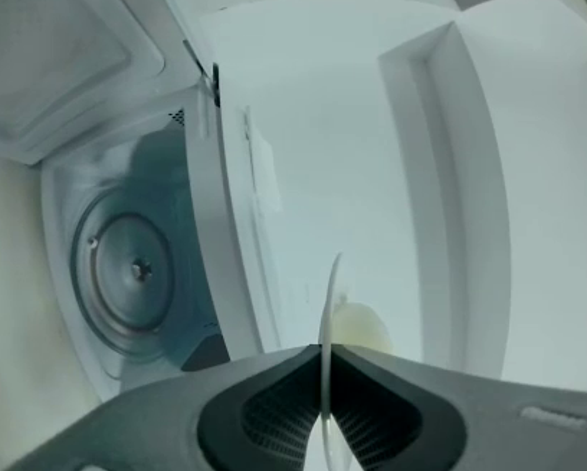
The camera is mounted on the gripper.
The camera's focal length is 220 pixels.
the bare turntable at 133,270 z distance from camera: 11.5in
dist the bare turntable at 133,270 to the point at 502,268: 28.0in
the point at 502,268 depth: 13.9in
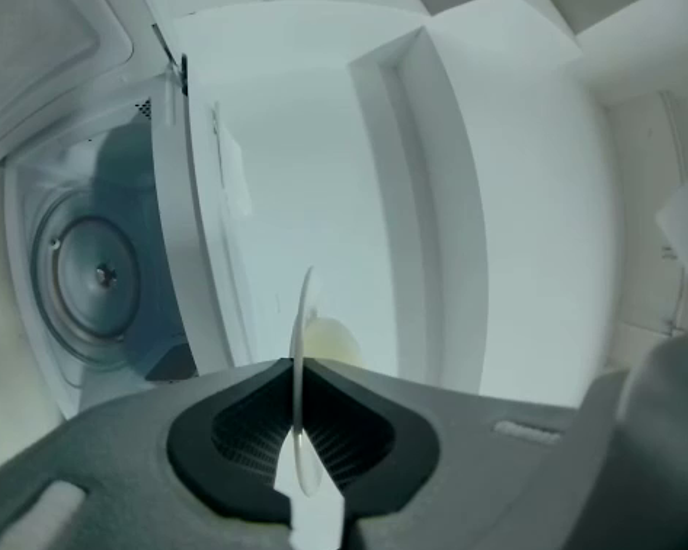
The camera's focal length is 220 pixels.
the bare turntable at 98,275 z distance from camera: 7.3in
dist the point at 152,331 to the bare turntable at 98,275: 5.8in
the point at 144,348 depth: 10.3in
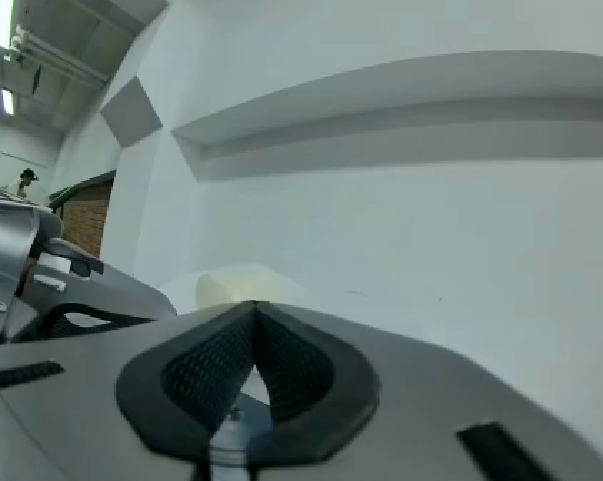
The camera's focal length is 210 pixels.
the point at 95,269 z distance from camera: 4.1in
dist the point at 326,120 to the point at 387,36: 10.7in
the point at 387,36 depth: 12.7in
